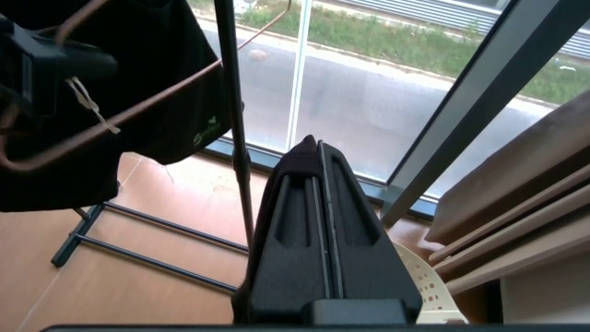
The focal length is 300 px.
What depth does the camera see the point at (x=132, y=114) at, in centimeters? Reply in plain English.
From the viewpoint of this photo, the point at (x=132, y=114) is 55 centimeters away.
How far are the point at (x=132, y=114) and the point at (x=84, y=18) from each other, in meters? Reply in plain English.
The vector from the point at (x=132, y=114) to the point at (x=84, y=18) has a length of 0.17 meters.
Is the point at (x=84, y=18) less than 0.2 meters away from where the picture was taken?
no
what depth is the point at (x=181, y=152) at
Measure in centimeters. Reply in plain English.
The distance from the camera to the point at (x=181, y=152) is 73 centimeters.
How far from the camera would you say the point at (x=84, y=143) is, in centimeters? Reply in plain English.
Seen from the camera, the point at (x=84, y=143) lies at a depth of 55 centimeters.
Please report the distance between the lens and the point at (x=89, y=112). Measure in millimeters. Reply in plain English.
The estimated depth of the point at (x=89, y=112) from the camera is 511 millimeters.
